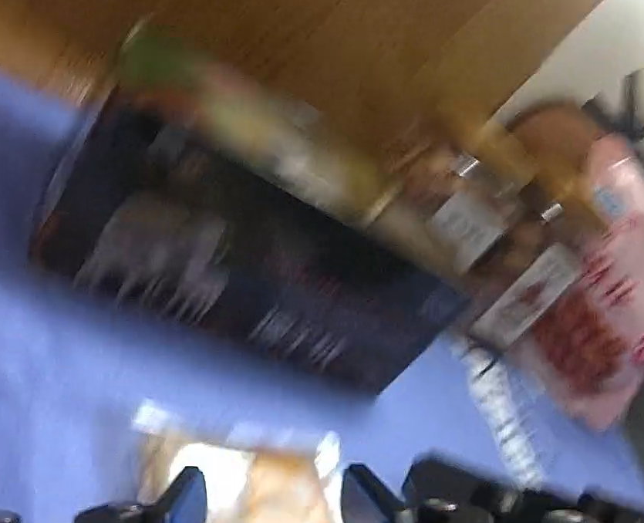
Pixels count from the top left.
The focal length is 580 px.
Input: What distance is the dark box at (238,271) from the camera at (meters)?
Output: 0.233m
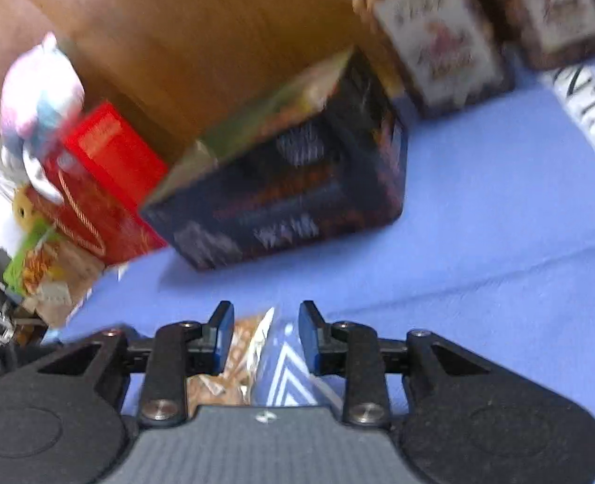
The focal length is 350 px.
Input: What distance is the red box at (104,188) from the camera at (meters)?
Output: 0.371m
